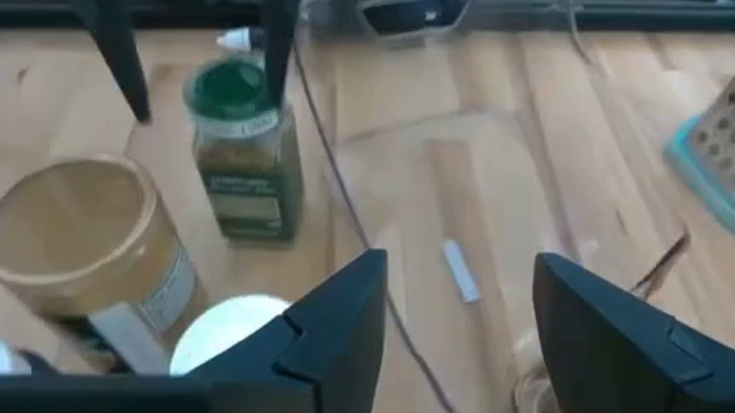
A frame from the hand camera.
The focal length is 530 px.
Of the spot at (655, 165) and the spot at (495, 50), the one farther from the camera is the spot at (495, 50).
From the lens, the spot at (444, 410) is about 265 millimeters away.
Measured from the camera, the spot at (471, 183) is 351 millimeters away.
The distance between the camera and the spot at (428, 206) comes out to 339 millimeters.
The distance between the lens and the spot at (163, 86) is 405 millimeters.
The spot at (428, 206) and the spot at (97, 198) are 188 millimeters apart.
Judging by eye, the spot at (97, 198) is 218 millimeters from the camera.
